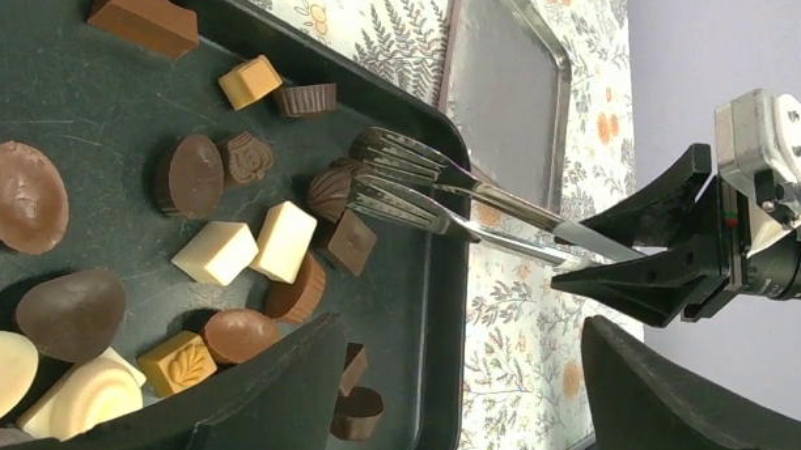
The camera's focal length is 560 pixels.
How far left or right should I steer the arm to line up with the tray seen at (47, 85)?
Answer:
Just about 157 mm left.
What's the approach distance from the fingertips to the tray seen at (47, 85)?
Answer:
101 mm forward.
